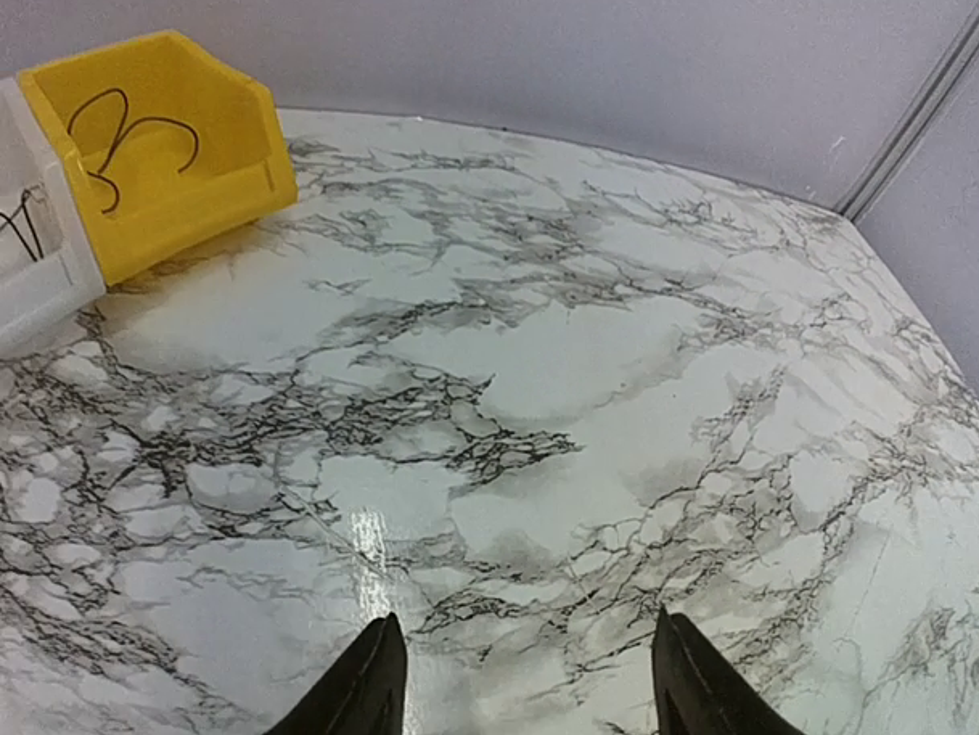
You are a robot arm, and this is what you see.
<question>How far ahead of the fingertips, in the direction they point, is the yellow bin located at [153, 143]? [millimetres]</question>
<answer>278 mm</answer>
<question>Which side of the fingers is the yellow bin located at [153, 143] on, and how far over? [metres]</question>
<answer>Left: 0.266 m</answer>
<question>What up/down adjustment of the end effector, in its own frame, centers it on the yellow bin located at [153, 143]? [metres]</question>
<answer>Up: 0.102 m</answer>
